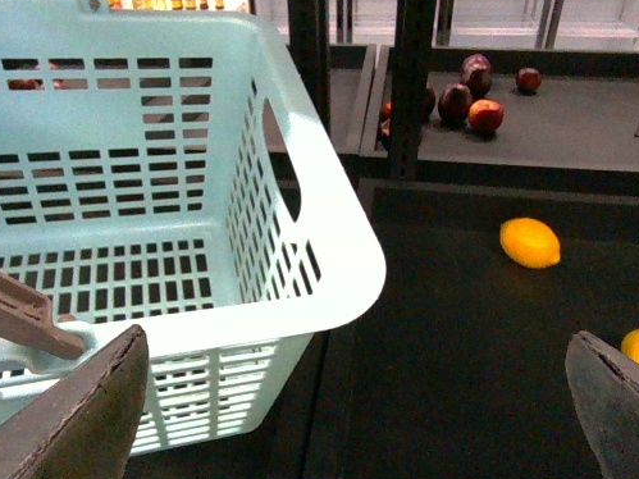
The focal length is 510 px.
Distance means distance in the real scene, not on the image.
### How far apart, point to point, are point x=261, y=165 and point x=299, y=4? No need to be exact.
They're about 480 mm apart.

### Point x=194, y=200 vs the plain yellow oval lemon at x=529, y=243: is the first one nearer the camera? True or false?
true

